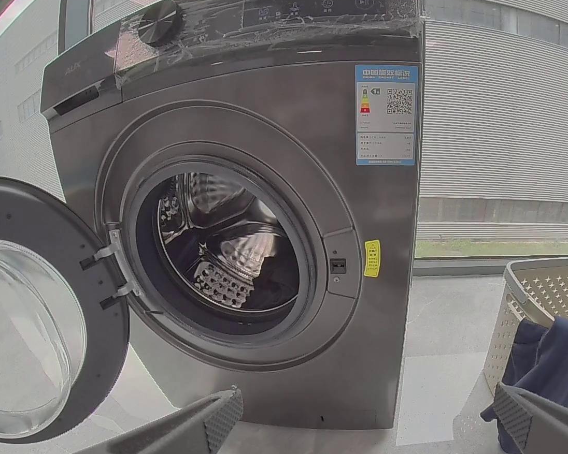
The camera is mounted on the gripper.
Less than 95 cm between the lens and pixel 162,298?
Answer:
yes
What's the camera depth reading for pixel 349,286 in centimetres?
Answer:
36.4 cm
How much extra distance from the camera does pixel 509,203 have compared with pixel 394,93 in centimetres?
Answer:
66.8 cm
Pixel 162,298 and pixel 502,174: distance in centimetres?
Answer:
126.2 cm
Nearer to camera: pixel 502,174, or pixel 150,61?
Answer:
pixel 150,61
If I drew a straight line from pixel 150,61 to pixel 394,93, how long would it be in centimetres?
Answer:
29.7 cm
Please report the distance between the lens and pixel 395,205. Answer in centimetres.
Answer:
30.2 cm
